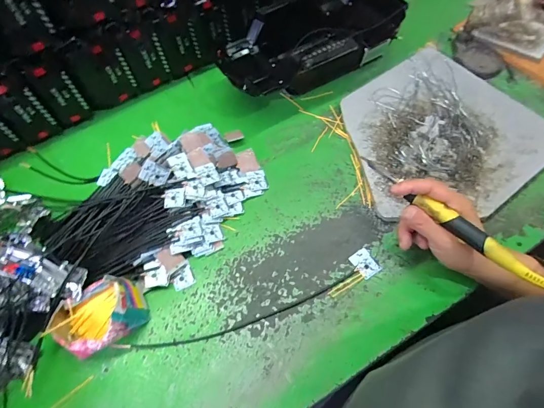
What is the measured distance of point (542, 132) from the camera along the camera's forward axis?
47.7 centimetres

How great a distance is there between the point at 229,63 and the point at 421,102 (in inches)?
11.72

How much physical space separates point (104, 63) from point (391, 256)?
1.567ft

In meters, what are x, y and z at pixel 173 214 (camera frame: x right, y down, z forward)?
(-0.122, 0.013, 0.427)

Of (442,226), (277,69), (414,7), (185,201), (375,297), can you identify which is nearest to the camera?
(442,226)

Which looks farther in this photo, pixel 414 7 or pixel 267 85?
pixel 414 7

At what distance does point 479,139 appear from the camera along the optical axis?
47.6cm

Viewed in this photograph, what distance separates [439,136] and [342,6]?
0.293 meters

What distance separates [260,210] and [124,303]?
195 mm

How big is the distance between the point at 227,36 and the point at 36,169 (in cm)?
35.9

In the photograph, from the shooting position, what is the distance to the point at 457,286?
1.288ft

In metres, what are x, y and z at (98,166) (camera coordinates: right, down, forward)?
(-0.261, -0.057, 0.517)

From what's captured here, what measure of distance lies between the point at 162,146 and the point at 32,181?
7.92 inches

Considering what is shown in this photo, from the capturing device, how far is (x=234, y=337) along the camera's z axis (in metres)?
0.379

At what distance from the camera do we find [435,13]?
0.734 m

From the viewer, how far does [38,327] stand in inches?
15.00

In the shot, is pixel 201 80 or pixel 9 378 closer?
pixel 9 378

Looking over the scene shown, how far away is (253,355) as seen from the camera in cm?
36.9

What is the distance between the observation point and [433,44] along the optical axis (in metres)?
0.587

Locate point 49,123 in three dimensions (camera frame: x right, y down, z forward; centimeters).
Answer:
(-32.7, -11.9, 50.6)

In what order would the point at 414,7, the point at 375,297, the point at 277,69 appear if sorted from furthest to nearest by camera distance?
the point at 414,7, the point at 277,69, the point at 375,297

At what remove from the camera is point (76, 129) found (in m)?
0.545

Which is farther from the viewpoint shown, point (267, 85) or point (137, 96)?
point (137, 96)
